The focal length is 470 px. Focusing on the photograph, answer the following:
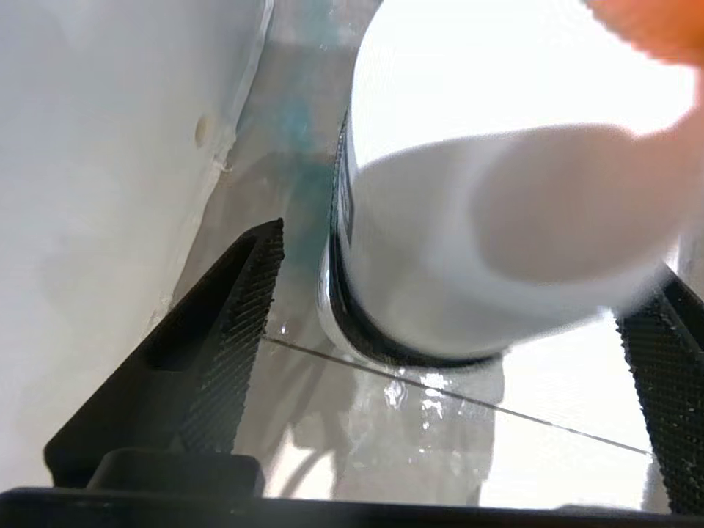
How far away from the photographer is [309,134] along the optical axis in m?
0.299

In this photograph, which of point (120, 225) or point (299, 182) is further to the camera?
point (299, 182)

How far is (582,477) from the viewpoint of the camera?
272 mm

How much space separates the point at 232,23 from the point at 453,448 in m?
0.277

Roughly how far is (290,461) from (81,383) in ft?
0.371

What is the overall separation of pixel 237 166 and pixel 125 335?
0.375 feet

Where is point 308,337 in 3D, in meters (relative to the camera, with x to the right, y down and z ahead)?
(-0.024, 0.043, 0.279)

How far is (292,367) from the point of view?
276 mm

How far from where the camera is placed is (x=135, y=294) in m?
0.260

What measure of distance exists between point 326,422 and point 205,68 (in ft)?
0.675

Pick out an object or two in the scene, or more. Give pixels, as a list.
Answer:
- white cleaner bottle [513,242]
- orange cap [697,25]

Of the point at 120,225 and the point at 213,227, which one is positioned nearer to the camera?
the point at 120,225

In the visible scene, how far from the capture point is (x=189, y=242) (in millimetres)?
287

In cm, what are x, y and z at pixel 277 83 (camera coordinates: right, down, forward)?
(-4.6, -11.4, 30.3)

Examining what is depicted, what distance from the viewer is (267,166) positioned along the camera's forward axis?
0.966ft

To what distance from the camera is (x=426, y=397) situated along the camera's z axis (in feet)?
0.907

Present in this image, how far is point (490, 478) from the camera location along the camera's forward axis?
0.271 meters
